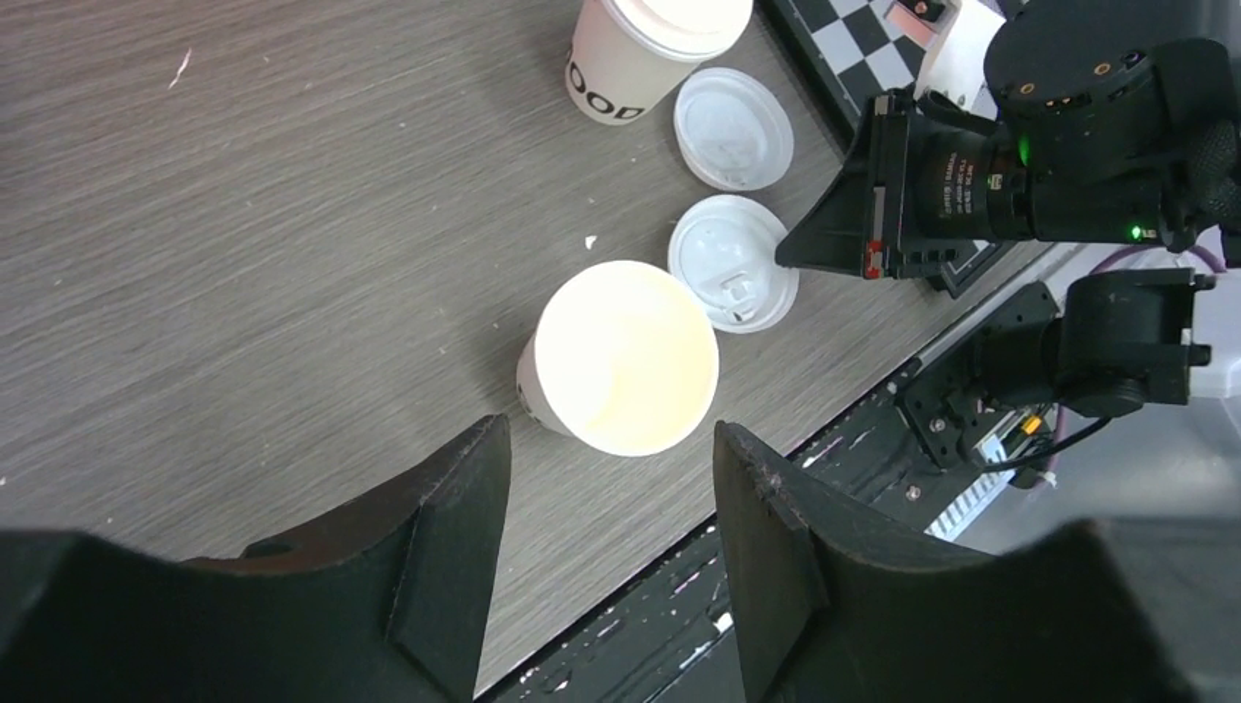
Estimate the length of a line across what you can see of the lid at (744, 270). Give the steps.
Physical size ≈ 9.4 cm
Endpoints: (694, 208), (782, 317)
Size in pixels = √((782 − 694)² + (317 − 208)²) = 140 px
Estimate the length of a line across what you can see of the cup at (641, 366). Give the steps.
Physical size ≈ 8.8 cm
Endpoints: (541, 318), (711, 400)
Size in pixels = √((711 − 541)² + (400 − 318)²) = 189 px
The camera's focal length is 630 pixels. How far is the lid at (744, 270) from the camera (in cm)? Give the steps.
Depth = focal length × physical size / size in pixels = 630 × 9.4 / 140 = 42.3 cm
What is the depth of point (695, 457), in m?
0.412
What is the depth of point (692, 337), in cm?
30.3
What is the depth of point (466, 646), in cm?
10.7
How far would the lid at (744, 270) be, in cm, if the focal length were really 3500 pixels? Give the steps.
Depth = focal length × physical size / size in pixels = 3500 × 9.4 / 140 = 235.0 cm
